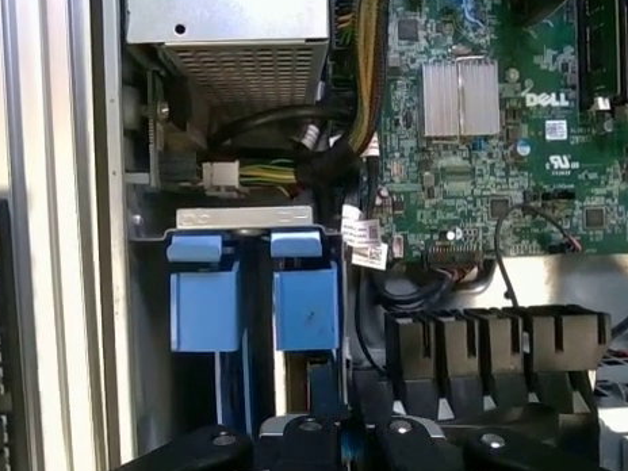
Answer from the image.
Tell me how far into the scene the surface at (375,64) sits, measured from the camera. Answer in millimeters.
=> 232 mm.
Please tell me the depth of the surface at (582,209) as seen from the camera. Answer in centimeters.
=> Somewhere near 32.2 cm.
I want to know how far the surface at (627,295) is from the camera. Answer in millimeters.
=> That's 336 mm.
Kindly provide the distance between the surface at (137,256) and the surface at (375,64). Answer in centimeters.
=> Straight line: 13.4 cm.
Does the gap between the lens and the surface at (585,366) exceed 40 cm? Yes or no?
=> No.
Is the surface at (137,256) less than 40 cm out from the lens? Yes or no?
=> Yes.
